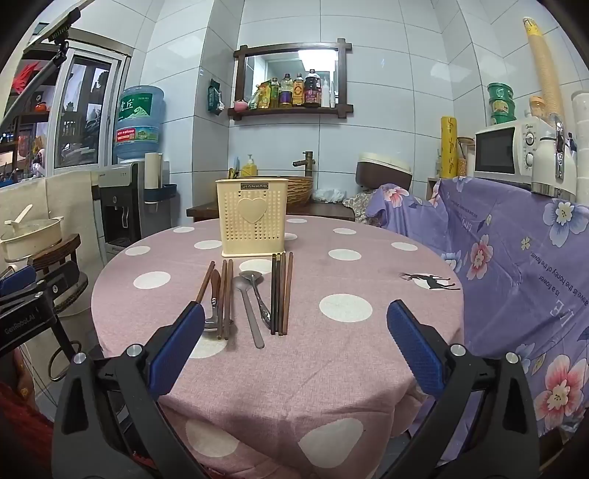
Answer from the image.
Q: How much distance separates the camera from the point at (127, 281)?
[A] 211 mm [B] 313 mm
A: [B]
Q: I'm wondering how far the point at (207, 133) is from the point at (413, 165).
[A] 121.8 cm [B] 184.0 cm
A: [A]
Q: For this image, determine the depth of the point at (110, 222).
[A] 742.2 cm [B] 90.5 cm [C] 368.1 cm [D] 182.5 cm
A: [B]
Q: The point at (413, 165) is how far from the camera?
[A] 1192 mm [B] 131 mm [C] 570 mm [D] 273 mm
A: [A]
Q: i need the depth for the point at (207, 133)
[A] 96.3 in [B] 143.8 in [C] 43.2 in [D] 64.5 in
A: [C]
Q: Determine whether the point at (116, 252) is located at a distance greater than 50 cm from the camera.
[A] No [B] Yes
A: [B]
